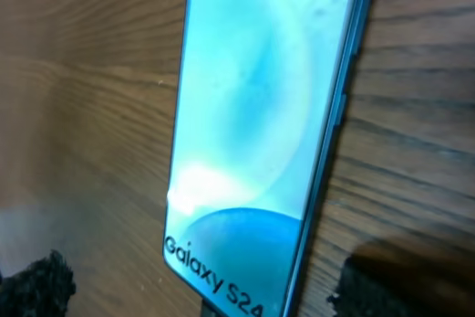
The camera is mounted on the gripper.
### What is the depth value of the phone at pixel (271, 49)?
10.0 centimetres

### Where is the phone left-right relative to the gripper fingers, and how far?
2.1 centimetres right

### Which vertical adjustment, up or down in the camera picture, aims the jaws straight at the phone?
up

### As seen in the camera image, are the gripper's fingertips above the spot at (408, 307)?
yes

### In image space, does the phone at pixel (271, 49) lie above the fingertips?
yes

